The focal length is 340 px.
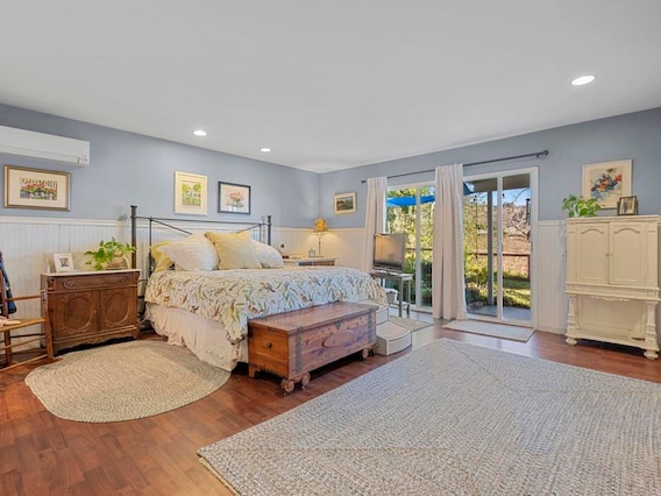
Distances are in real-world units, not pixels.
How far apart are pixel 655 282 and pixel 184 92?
15.9ft

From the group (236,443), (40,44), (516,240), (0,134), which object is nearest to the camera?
(236,443)

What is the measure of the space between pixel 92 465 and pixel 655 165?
212 inches

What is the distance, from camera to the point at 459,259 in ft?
16.3

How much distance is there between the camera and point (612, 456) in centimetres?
183

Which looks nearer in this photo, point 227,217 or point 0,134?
point 0,134

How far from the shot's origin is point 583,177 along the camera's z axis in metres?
4.12

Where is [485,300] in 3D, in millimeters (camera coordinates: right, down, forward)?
(2241, 766, 5066)

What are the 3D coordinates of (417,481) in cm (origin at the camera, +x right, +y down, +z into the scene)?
(40, 108, 160)

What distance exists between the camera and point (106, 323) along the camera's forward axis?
11.6 feet

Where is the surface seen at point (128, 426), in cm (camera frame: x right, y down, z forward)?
(-122, 108, 204)

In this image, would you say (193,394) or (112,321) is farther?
(112,321)

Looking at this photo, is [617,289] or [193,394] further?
[617,289]

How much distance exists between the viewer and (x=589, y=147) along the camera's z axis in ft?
13.4

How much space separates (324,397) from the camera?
246cm

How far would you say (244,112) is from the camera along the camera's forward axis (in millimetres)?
3652

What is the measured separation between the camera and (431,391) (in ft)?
8.46

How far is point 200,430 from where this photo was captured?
2.03 meters

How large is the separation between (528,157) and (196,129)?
13.8ft

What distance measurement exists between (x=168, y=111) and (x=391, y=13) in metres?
2.55

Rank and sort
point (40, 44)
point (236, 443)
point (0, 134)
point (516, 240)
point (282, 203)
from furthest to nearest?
point (282, 203) → point (516, 240) → point (0, 134) → point (40, 44) → point (236, 443)

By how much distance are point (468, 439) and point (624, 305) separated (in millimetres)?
3033

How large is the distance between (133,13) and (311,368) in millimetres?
2669
